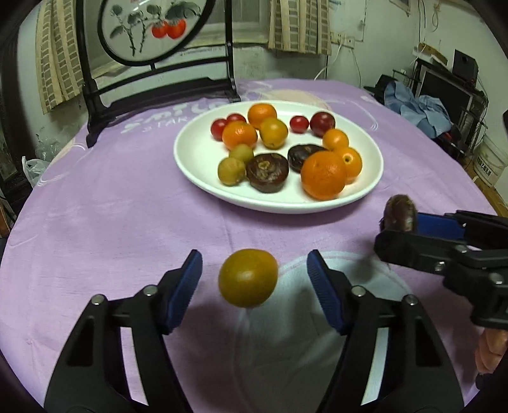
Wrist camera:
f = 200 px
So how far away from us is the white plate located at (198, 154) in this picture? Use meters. 0.232 m
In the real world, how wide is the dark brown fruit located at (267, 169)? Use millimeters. 39 mm
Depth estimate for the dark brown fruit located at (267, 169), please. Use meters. 0.180 m
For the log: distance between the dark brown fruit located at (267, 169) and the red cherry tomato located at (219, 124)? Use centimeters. 11.6 cm
